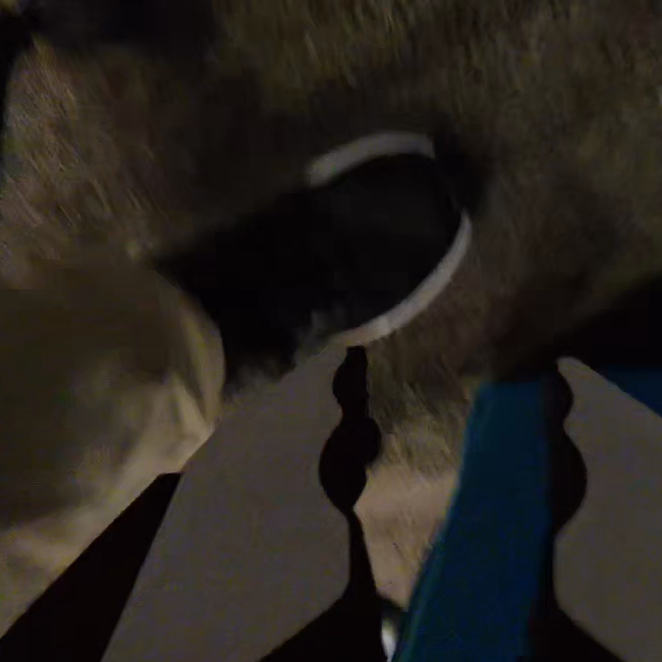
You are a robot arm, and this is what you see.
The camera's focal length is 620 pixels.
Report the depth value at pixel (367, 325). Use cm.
45.2cm
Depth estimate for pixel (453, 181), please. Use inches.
16.6in
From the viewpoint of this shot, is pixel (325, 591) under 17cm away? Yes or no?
yes
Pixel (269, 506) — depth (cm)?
8.7cm
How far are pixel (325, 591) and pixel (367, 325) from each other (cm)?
38.3cm
